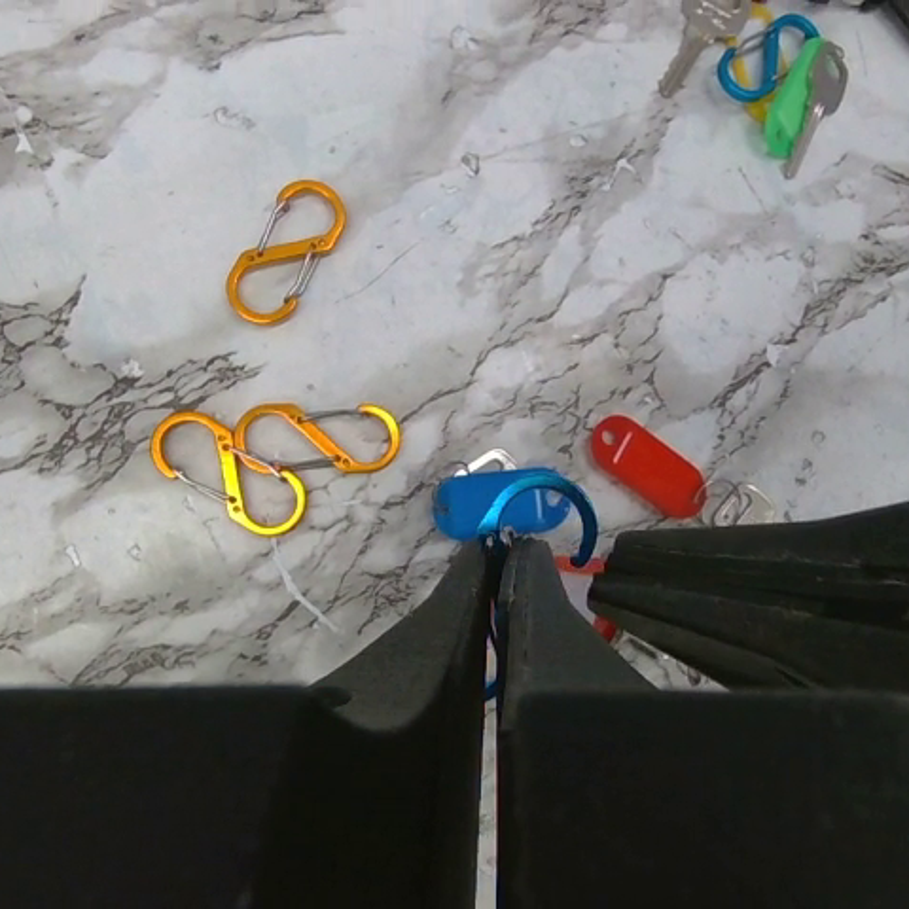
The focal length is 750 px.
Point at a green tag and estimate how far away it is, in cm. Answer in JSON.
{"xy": [786, 112], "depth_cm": 28.4}
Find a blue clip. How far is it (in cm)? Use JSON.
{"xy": [728, 86], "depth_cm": 27.8}
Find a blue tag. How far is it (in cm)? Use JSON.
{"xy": [466, 497], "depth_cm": 24.7}
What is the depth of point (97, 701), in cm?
3.3
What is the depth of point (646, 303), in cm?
27.4
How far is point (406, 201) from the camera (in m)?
0.254
